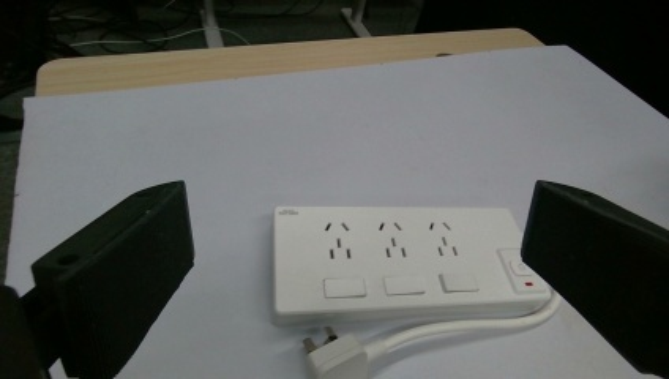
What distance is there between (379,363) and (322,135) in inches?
8.82

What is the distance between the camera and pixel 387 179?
342 millimetres

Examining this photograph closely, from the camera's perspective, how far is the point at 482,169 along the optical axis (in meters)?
0.38

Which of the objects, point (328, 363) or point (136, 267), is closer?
point (136, 267)

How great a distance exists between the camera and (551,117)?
0.46 m

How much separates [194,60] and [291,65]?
0.12m

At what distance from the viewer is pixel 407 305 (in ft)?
0.80

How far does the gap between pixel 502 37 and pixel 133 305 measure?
29.02 inches

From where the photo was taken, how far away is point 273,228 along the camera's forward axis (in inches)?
10.30

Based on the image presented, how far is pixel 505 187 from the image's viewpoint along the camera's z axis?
0.37 metres

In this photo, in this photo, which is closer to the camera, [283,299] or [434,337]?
[283,299]

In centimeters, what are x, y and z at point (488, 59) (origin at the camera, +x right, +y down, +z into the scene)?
(23.9, -20.3, 53.0)

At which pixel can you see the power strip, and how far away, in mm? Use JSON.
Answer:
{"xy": [403, 264], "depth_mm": 260}

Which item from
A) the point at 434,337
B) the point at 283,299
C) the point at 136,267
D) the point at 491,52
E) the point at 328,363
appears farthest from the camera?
the point at 491,52

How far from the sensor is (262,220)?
290mm

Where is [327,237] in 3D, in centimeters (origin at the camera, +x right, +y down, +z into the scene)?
(-0.6, 3.7, 26.3)

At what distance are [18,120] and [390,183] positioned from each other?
4.366ft

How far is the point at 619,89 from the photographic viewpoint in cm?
54.9
